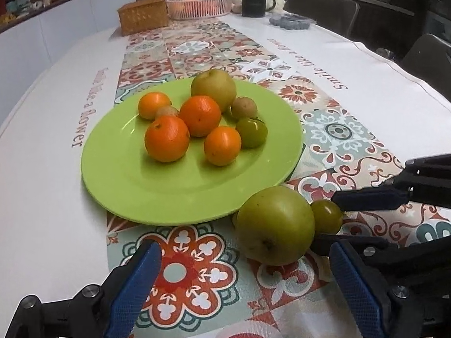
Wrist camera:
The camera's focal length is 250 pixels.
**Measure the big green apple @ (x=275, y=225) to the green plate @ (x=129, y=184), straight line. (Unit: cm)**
12.9 centimeters.

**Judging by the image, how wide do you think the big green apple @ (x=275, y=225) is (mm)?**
46 millimeters.

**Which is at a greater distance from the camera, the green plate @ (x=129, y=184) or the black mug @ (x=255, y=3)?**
The black mug.

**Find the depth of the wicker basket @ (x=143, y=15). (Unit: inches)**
23.2 inches.

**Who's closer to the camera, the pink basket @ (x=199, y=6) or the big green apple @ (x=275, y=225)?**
The big green apple.

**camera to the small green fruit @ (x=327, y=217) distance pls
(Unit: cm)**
15.4 centimeters.

